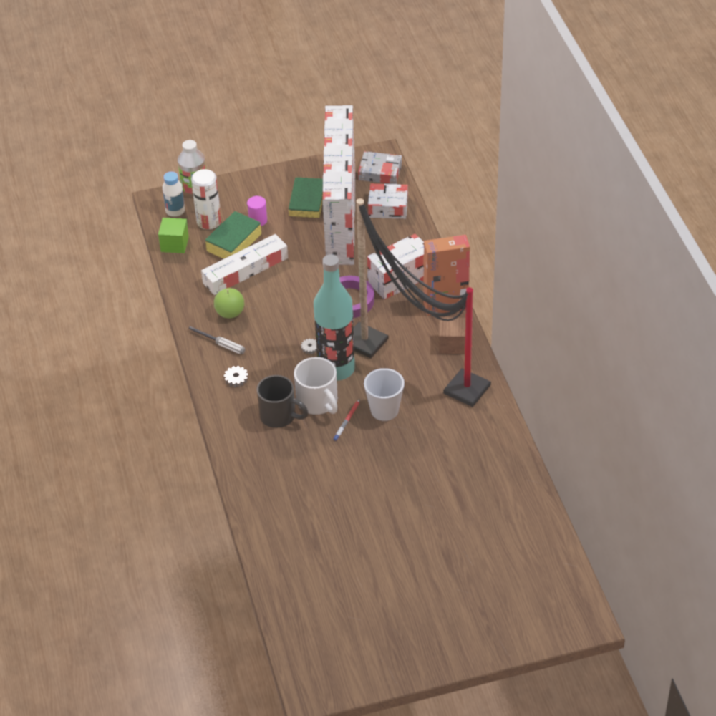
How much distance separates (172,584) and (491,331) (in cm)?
116.1

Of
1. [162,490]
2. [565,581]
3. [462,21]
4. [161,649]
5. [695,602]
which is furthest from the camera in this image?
[462,21]

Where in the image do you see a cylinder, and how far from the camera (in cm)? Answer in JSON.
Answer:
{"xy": [258, 209], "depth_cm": 394.6}

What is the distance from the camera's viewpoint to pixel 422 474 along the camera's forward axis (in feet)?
11.46

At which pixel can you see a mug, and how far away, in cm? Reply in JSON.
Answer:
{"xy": [316, 385], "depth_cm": 365.3}

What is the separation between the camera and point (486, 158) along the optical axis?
5.43 m

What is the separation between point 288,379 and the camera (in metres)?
3.57

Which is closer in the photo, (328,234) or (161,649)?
(328,234)

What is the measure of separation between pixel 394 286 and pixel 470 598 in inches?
31.17

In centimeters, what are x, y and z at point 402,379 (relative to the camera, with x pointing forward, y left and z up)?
(355.4, -8.6, -4.3)

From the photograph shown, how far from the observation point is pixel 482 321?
4971 millimetres

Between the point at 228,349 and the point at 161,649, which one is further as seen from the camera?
the point at 161,649

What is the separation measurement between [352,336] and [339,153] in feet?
1.51

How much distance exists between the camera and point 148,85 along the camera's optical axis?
18.744 ft

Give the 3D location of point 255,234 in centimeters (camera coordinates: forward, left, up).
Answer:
(394.1, 22.3, 26.8)

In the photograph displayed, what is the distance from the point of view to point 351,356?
363.8cm

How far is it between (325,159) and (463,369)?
55.5cm

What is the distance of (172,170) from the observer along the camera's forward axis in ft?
17.83

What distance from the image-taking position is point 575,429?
418.7 cm
